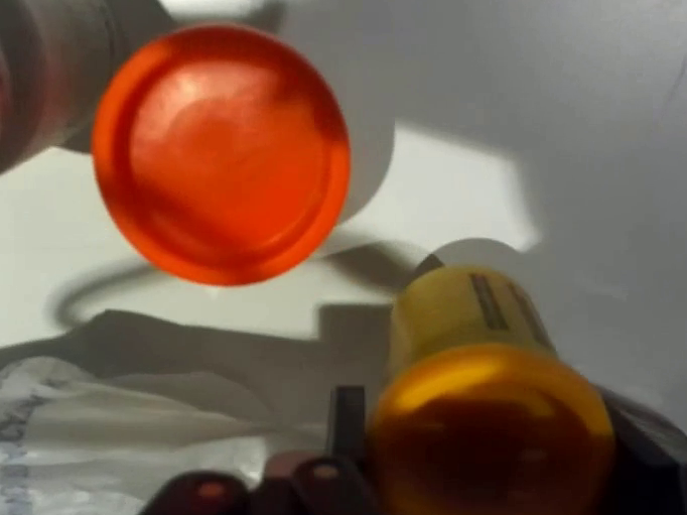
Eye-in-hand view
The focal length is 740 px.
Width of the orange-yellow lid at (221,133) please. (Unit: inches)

About 2.0 inches

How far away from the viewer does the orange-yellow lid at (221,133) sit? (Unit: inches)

About 5.9 inches

